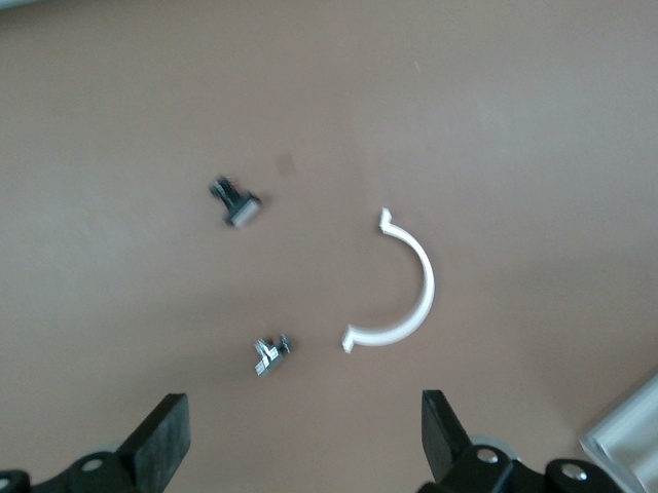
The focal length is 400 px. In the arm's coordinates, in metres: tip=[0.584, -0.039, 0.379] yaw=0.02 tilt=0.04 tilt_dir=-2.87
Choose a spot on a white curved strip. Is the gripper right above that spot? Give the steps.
White curved strip: at (382, 336)
Going straight down, the gripper lands at: (336, 268)
Error right in the picture: about 0.061 m
Error up in the picture: about -0.091 m
Picture right, in the arm's axes = (cos(yaw), sin(yaw)) = (cos(0.02), sin(0.02)) = (1.000, 0.020)
Picture up, in the arm's axes = (-sin(yaw), cos(yaw)) = (-0.020, 1.000)
Move = error right * picture right + error up * picture up = 0.061 * (1.000, 0.020) + (-0.091) * (-0.020, 1.000) = (0.063, -0.090) m
Goal = tip + move = (0.584, -0.039) + (0.063, -0.090) = (0.647, -0.129) m
Distance to move = sqrt(0.063^2 + (-0.090)^2) = 0.110 m
Lined up (within 0.02 m)? 0.110 >= 0.02, so no
